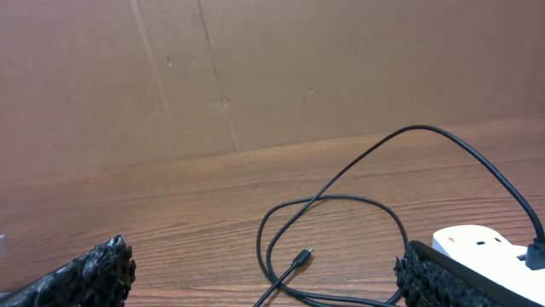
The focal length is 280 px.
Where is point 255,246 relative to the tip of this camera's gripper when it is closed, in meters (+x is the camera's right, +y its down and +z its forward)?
(-0.019, 0.090, 0.271)

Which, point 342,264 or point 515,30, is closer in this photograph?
point 342,264

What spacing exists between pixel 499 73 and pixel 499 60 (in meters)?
0.027

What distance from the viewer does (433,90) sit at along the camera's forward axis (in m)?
0.561

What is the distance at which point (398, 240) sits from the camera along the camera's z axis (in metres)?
0.328

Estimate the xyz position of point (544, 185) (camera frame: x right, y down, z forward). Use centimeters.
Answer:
(36.5, 4.4, 36.5)

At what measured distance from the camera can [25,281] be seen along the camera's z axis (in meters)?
0.385

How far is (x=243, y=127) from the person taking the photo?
0.639 metres

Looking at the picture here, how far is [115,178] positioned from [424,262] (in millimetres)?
702

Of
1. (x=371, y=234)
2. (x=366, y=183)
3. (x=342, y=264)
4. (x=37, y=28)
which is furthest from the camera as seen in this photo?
(x=37, y=28)

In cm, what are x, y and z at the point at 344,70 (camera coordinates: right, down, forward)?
(15.2, -16.7, 56.4)

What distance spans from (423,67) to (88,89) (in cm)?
73.6

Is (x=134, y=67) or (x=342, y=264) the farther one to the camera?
(x=134, y=67)

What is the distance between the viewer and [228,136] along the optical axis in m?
0.652

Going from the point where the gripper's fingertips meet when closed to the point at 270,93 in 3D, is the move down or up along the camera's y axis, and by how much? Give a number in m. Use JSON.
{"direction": "up", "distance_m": 0.162}

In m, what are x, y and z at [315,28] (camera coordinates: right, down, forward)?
(0.089, -0.241, 0.538)

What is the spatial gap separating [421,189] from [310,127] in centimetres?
27.7

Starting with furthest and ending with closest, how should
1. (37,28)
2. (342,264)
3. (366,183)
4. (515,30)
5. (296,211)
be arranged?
(37,28) → (515,30) → (366,183) → (296,211) → (342,264)

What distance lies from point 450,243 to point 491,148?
287 millimetres

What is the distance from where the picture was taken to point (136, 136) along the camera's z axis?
2.223ft

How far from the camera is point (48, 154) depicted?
2.392 feet

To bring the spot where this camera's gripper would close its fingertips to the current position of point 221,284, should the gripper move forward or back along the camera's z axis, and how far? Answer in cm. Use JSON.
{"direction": "forward", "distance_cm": 22.5}

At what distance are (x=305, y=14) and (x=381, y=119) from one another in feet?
0.884

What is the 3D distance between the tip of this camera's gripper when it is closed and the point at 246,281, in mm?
251

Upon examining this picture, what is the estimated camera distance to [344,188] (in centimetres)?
44.3

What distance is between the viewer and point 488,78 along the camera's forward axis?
0.541 meters

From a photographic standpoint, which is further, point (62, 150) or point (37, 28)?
point (62, 150)
